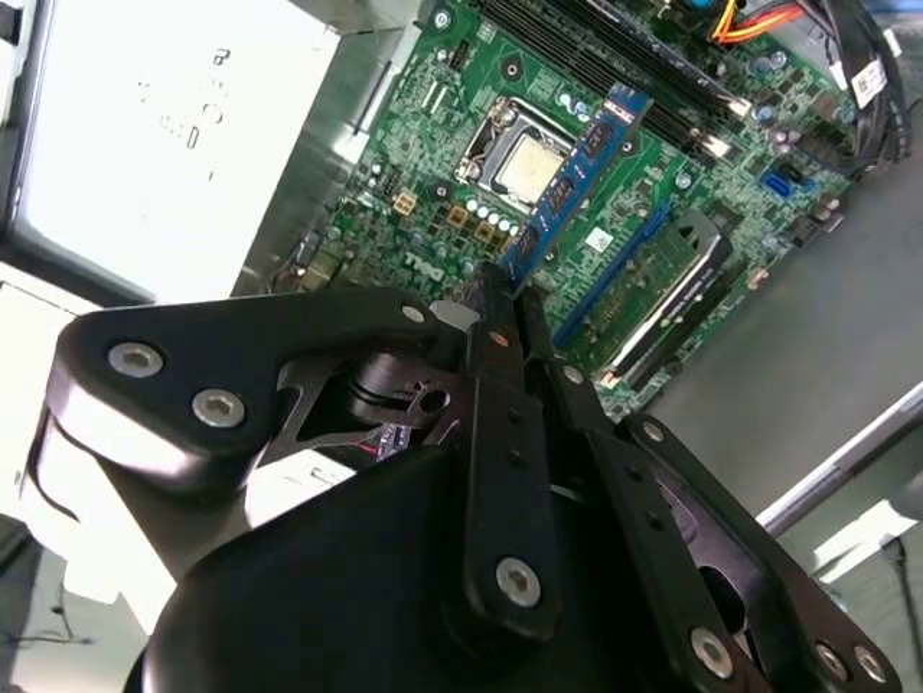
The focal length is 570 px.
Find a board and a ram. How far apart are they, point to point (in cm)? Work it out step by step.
Board: pixel (434, 130), depth ≈ 31.4 cm
Ram: pixel (584, 165), depth ≈ 15.2 cm
Offset across the image ≈ 8.4 cm
Depth offset = 31.4 - 15.2 = 16.2 cm
Distance = √(offset across the image² + depth offset²) = √(8.4² + 16.2²) = 18.2 cm
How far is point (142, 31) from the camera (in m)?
0.169
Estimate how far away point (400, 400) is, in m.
0.116
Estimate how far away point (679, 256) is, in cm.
28.3
